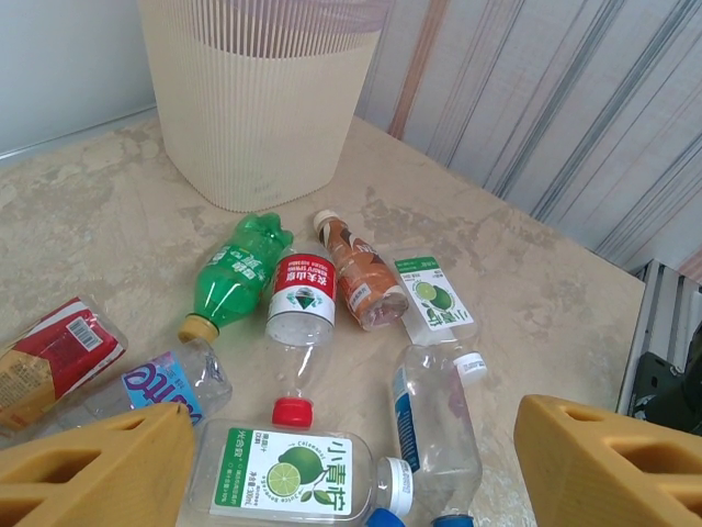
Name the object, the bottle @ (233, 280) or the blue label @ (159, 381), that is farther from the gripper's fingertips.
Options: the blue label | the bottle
the bottle

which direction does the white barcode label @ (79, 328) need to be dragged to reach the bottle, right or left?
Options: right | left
right

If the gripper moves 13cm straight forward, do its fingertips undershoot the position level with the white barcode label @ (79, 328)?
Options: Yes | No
Yes

